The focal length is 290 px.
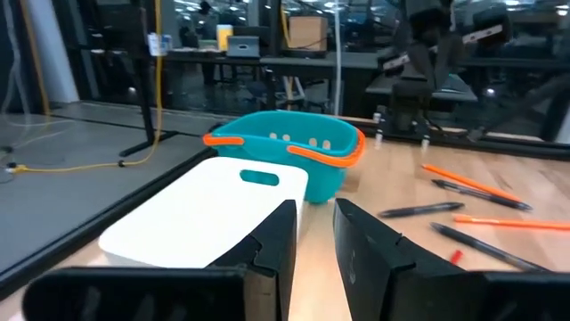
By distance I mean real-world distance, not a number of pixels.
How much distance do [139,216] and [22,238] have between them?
2002 millimetres

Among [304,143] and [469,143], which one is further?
[469,143]

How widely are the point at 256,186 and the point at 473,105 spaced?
907 millimetres

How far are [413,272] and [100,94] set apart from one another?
492.6 centimetres

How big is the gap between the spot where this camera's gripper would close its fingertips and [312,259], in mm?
248

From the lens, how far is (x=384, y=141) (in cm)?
72.6

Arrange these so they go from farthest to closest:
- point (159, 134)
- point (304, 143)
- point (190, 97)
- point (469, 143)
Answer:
point (190, 97)
point (159, 134)
point (469, 143)
point (304, 143)

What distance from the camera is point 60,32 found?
3.702 meters

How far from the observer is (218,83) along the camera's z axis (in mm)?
3234

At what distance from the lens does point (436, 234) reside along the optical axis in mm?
383

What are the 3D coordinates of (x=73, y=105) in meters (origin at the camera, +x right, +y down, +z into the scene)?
(-3.207, -0.862, 4.268)

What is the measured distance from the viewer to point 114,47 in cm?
237.8

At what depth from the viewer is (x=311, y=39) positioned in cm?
125.9

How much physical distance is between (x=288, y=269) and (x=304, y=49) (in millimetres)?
1276

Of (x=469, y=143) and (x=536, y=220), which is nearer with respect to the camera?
(x=536, y=220)

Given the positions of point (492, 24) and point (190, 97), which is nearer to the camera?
point (492, 24)

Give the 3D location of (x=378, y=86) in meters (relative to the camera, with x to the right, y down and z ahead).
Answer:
(0.330, -0.275, 1.038)

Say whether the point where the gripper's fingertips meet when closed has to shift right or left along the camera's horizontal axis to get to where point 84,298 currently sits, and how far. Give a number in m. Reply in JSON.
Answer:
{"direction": "left", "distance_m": 0.035}

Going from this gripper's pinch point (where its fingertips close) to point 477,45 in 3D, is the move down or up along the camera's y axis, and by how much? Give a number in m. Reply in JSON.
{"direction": "up", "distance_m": 0.194}

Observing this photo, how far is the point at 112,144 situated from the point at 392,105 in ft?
10.034

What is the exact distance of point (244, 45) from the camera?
6.173 feet

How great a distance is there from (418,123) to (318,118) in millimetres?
322

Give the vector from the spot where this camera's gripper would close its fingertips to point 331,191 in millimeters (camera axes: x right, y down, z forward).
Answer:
(57, 23, 328)

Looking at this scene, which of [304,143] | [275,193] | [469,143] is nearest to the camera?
[275,193]

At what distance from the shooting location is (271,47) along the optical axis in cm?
118.8

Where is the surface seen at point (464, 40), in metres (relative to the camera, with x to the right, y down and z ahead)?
(0.261, -0.181, 0.421)

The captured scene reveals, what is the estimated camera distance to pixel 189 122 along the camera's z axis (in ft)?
11.377
